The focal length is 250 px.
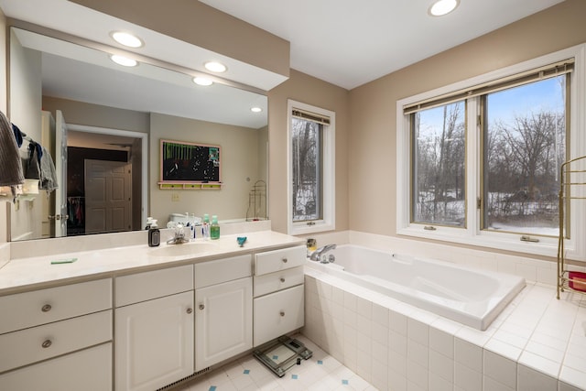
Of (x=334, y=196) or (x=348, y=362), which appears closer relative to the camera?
(x=348, y=362)

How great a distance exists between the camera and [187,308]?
4.88 ft

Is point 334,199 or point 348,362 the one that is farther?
point 334,199

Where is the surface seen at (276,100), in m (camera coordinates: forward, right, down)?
(2.47, -0.16, -0.93)

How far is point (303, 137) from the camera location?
2871 millimetres

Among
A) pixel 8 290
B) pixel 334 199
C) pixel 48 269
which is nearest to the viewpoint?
pixel 8 290

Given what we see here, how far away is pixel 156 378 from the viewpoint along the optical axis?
1.40 m

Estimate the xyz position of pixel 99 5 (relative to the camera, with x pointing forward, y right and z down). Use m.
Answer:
(1.32, -1.01, -0.99)

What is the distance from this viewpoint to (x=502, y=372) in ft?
3.52

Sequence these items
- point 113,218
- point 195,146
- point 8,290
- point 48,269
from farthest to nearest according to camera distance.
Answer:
point 195,146, point 113,218, point 48,269, point 8,290

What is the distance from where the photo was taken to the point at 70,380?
3.85ft

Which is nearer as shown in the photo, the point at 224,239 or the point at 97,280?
the point at 97,280

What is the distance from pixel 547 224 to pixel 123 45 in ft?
10.5

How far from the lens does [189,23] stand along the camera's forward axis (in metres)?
1.60

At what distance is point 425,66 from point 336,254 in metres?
2.07

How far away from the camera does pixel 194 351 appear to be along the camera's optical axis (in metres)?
1.53

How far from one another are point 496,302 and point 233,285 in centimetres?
158

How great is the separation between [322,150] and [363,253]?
49.9 inches

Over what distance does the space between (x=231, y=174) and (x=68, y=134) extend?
3.61 feet

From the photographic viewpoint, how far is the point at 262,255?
1774mm

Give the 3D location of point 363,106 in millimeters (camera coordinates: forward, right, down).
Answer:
(2963, 831, -1040)

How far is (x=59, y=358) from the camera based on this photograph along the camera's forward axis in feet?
3.76

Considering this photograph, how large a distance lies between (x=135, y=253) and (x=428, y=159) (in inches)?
104
